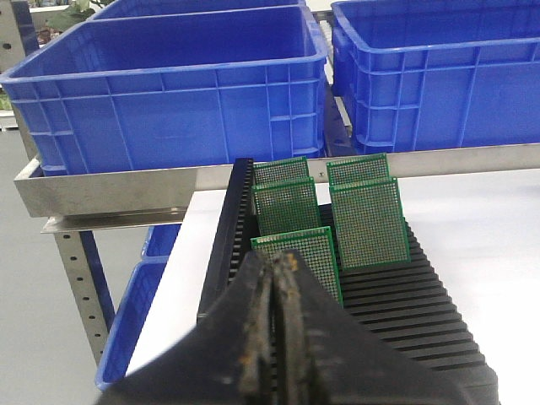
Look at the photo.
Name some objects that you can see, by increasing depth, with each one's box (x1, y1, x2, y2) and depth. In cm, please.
- black slotted rack: [199, 160, 499, 405], 31.6 cm
- blue plastic bin: [332, 0, 540, 153], 52.9 cm
- blue plastic bin: [0, 7, 327, 175], 53.6 cm
- metal shelf frame: [0, 0, 540, 363], 62.2 cm
- metal shelf frame: [0, 0, 39, 159], 65.2 cm
- blue plastic bin: [94, 262, 166, 390], 91.5 cm

